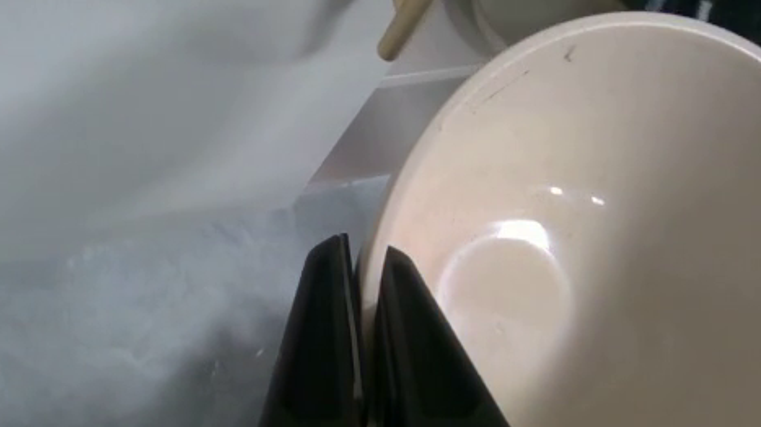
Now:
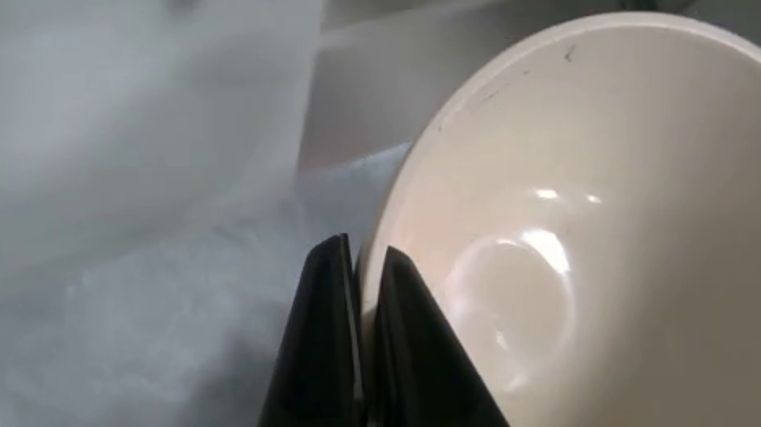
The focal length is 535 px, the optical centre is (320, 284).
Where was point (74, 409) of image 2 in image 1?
[59, 376]
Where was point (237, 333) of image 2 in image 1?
[221, 322]
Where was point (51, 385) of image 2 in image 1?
[40, 350]
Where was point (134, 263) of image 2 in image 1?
[135, 246]
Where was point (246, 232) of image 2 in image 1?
[241, 231]
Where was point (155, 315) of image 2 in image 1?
[148, 296]
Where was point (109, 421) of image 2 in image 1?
[92, 390]
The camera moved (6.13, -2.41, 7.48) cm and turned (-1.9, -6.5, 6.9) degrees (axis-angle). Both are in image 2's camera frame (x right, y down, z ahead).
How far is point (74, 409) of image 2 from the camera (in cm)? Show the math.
Match in image 1: (59, 376)
Lens distortion: small
Without the rotation = (59, 376) rotated by (1.9, 6.5, -6.9) degrees = (143, 380)
Shift in x = 143 − 74 = 69 px
Pixels from centre = 143 − 320 = -177 px
Depth = (focal length × move right − pixels from centre × move ahead) / shift = (535 × 6.13 − (-177) × 7.48) / 69 = (3279.55 − (-1323.96)) / 69 = 4603.51 / 69 = 66.7 cm
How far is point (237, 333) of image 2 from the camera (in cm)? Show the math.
Match in image 1: (221, 322)
Lens distortion: small
Without the rotation = (221, 322) rotated by (1.9, 6.5, -6.9) degrees = (287, 312)
Shift in x = 287 − 237 = 50 px
Pixels from centre = 287 − 320 = -33 px
Depth = (focal length × move right − pixels from centre × move ahead) / shift = (535 × 6.13 − (-33) × 7.48) / 50 = (3279.55 − (-246.84)) / 50 = 3526.39 / 50 = 70.5 cm
